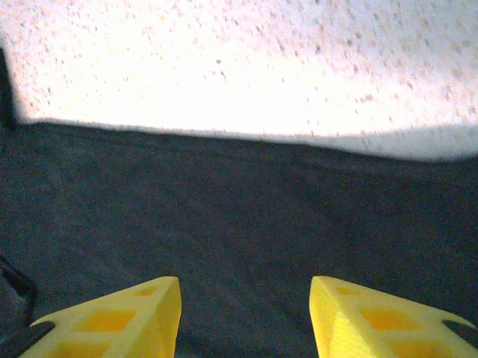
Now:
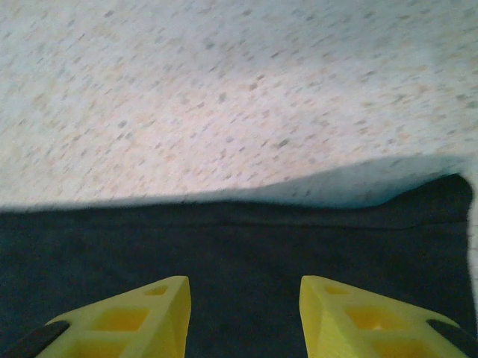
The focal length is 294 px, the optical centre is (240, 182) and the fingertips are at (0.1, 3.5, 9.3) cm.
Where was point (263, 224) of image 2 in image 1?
[332, 170]
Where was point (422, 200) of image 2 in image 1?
out of view
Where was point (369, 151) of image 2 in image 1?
[449, 116]
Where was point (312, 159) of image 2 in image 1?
[392, 117]
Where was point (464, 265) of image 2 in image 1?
out of view
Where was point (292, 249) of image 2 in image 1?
[356, 197]
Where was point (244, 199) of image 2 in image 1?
[319, 145]
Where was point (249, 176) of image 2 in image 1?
[327, 125]
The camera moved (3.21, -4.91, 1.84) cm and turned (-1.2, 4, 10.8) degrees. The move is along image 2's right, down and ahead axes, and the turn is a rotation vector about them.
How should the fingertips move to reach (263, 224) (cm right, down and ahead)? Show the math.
In image 1: (332, 170)
Lens distortion: small
Without the rotation = (332, 170) rotated by (1.2, -4, -10.8) degrees = (306, 149)
Parallax in y = 149 - 224 = -75 px
Pixels from centre = 149 - 182 = -33 px
Depth = (focal length * move down - pixels from centre * move ahead) / parallax = (294 * (-4.91) - (-33) * 1.84) / (-75) = (-1443.54 - (-60.72)) / (-75) = -1382.82 / (-75) = 18.4 cm
Right of the camera = (x - centre x) * depth / focal length = (263 - 240) * 18.4 / 294 = 1.4 cm
Down from the camera = (y - centre y) * depth / focal length = (224 - 182) * 18.4 / 294 = 2.6 cm
From the fingertips = (right, down, depth) - fingertips = (1.4, 2.6, 18.4) - (0.1, 3.5, 9.3) = (1.3, -0.9, 9.1) cm
Between the fingers? no
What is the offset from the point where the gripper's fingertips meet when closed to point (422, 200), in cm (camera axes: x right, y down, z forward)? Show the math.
In image 1: out of view, so can't triangulate
Depth by eye ~ 15.9 cm
Right of the camera ~ 10.0 cm
Down from the camera ~ 1.0 cm
From the fingertips = (right, down, depth) - fingertips = (10.0, 1.0, 15.9) - (0.1, 3.5, 9.3) = (9.9, -2.5, 6.6) cm
Between the fingers? no
